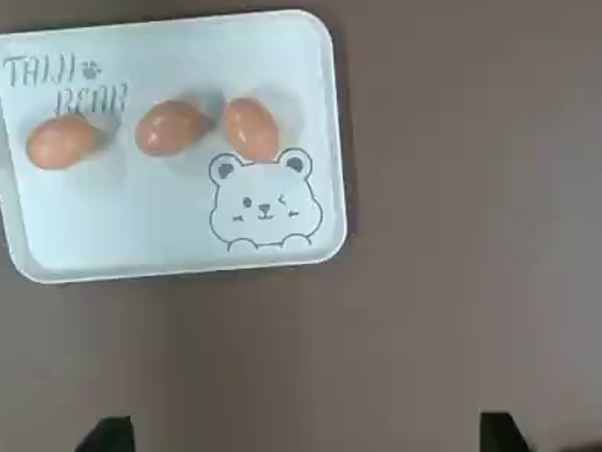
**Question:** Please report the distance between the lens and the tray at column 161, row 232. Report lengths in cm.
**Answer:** about 54.5 cm

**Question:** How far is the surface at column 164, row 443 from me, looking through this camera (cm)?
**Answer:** about 59.3 cm

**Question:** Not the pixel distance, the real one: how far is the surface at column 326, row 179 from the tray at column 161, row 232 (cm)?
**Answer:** about 15.8 cm

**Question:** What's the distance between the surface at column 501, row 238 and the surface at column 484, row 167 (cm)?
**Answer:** about 6.8 cm

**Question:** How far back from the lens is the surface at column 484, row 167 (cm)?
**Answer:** about 51.3 cm

